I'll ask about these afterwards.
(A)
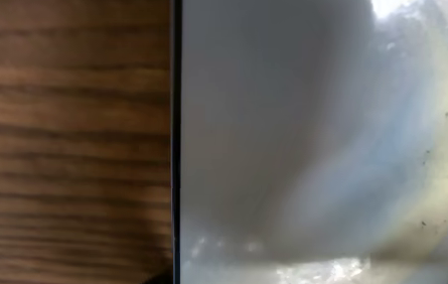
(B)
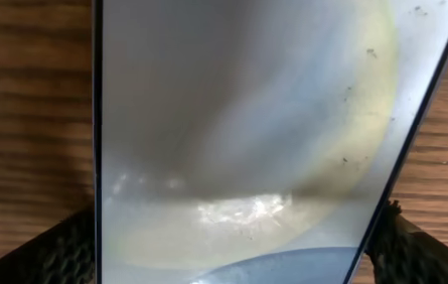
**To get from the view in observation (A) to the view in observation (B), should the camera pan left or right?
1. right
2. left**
1

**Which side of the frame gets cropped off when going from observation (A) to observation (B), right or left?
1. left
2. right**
1

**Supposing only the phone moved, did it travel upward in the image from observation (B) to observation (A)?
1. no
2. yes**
1

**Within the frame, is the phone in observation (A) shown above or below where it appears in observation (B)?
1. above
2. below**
2

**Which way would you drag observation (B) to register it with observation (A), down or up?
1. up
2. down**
2

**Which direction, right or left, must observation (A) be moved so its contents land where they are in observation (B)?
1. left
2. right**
1

